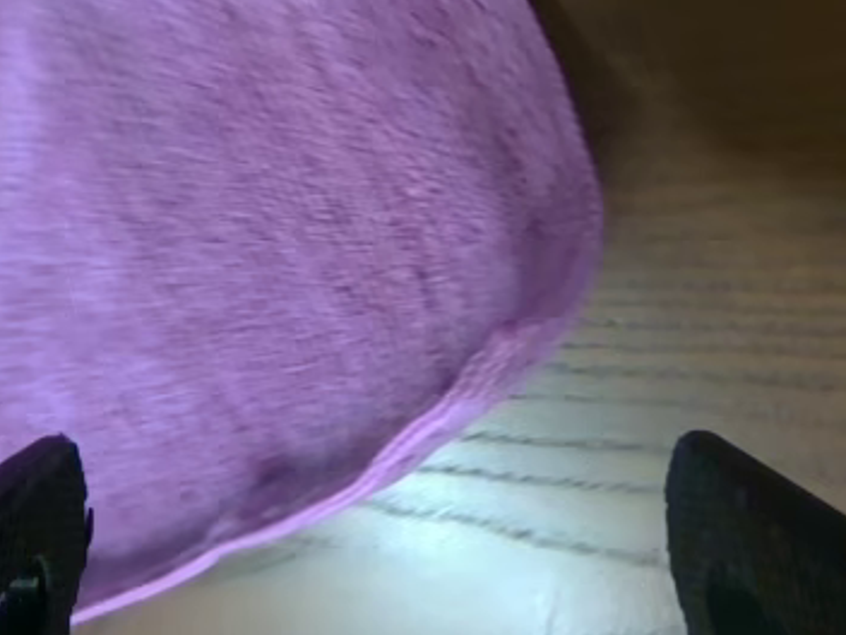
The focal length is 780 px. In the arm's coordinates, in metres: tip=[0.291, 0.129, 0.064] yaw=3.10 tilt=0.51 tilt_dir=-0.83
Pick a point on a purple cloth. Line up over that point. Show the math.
Purple cloth: at (97, 159)
Where the gripper would land: (493, 355)
Error right in the image ≈ -0.099 m
Error up in the image ≈ 0.039 m
Image right, in the arm's axes = (cos(yaw), sin(yaw)) = (cos(3.10), sin(3.10)) = (-0.999, 0.042)
Image up, in the arm's axes = (-sin(yaw), cos(yaw)) = (-0.042, -0.999)
Move = error right × image right + error up × image up = -0.099 × (-0.999, 0.042) + 0.039 × (-0.042, -0.999) = (0.097, -0.043) m
New position = tip + move = (0.291, 0.129) + (0.097, -0.043) = (0.388, 0.086) m
Distance to move = √(0.097² + (-0.043)²) = 0.106 m
Lined up before the move (within 0.02 m)? 0.106 ≥ 0.02, so no
